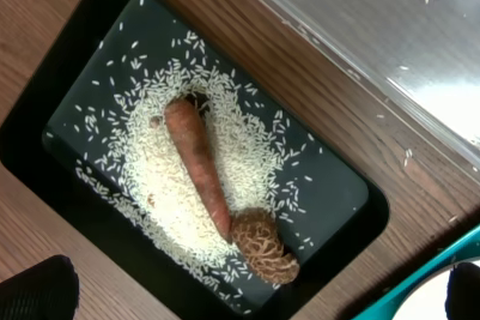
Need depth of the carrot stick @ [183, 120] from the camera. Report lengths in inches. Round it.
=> Approximately 12 inches.
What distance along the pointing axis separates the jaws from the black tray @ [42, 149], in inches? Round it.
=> Approximately 9 inches.
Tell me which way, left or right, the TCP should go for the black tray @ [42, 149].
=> Left.
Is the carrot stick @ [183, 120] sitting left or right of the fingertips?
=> Left.
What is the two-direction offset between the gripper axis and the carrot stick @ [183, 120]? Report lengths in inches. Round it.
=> Left 2 inches, down 2 inches.
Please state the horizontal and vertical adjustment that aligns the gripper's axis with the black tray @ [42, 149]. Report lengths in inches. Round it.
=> Left 8 inches, down 3 inches.
